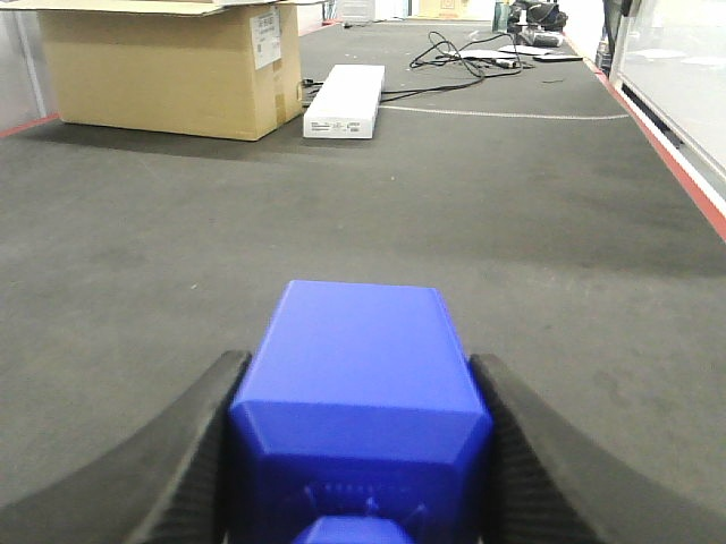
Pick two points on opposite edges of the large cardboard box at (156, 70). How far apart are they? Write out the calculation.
Real size ≈ 51.3 cm
Endpoints: (48, 70), (300, 70)
Size in pixels = 300 - 48 = 252 px
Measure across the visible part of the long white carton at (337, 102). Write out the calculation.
Real size ≈ 14.7 cm
Endpoints: (311, 102), (379, 102)
Size in pixels = 379 - 311 = 68 px
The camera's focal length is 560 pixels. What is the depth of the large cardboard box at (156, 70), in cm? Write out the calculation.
Depth = focal length · real size / size in pixels = 560 · 51.3 / 252 = 114.0 cm
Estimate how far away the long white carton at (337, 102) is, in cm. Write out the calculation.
Depth = focal length · real size / size in pixels = 560 · 14.7 / 68 = 121.1 cm
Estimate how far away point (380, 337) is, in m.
0.118
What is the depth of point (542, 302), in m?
0.597
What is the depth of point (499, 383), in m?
0.107
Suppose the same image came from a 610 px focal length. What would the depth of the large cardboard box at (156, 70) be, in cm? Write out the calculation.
Depth = focal length · real size / size in pixels = 610 · 51.3 / 252 = 124.2 cm
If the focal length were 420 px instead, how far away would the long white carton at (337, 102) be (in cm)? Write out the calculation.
Depth = focal length · real size / size in pixels = 420 · 14.7 / 68 = 90.8 cm
